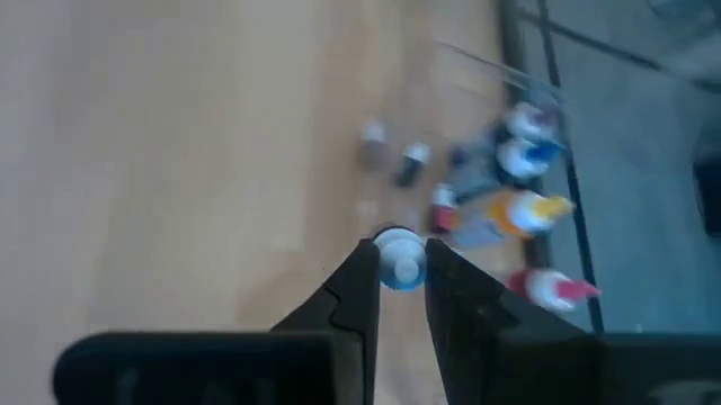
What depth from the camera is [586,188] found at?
1722mm

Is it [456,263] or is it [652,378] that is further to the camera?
[456,263]

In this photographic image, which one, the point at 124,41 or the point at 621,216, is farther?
the point at 621,216

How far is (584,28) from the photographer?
2.048 metres

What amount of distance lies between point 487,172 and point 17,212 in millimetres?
332

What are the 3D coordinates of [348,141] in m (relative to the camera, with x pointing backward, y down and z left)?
(-0.334, -0.057, 0.010)

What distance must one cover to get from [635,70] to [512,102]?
7.789 ft

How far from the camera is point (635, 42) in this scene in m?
2.245

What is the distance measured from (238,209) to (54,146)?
125 mm

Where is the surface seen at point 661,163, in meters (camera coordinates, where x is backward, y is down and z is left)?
(-2.041, -0.229, -1.696)

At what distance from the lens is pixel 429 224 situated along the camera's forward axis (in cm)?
34.8

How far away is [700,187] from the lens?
2137mm

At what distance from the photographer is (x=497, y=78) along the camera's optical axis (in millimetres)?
437

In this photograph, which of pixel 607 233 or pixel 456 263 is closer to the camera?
pixel 456 263

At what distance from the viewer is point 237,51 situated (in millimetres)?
311

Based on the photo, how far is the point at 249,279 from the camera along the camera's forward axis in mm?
270

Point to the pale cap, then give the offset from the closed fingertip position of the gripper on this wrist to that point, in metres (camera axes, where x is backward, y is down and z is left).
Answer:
[398, 266], offset (0.007, -0.001, 0.000)
